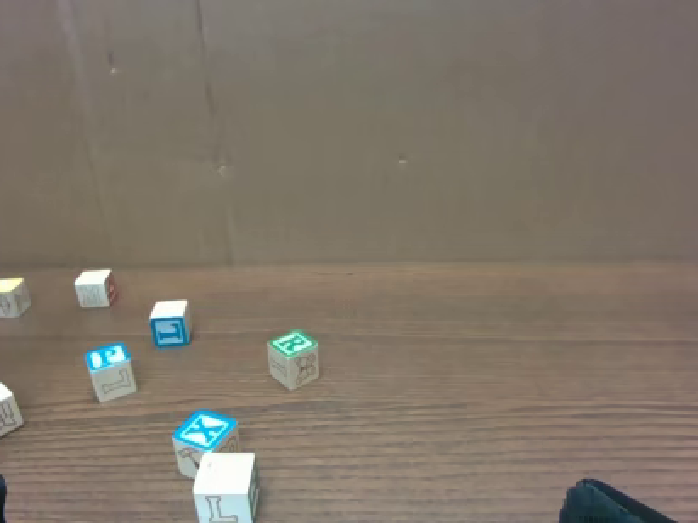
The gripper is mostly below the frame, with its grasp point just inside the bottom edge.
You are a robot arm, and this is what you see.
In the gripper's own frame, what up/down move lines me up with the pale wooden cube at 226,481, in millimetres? The up/down offset of the pale wooden cube at 226,481 from the tool axis, in the gripper frame, is 142 mm down.
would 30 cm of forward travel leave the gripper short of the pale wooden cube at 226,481 Nope
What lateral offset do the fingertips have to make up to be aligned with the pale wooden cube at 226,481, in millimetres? 41 mm left to line up with the pale wooden cube at 226,481.
